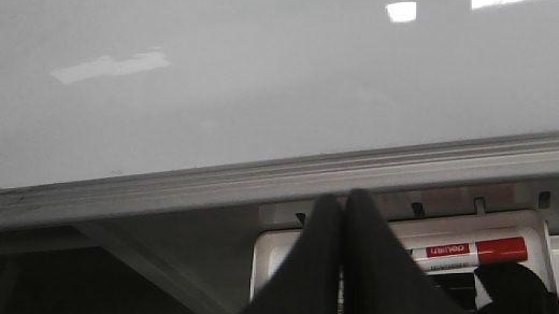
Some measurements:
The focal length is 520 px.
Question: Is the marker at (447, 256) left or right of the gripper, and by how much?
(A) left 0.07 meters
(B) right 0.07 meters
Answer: (B)

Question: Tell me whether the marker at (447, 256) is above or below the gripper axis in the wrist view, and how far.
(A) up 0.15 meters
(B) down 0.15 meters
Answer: (B)

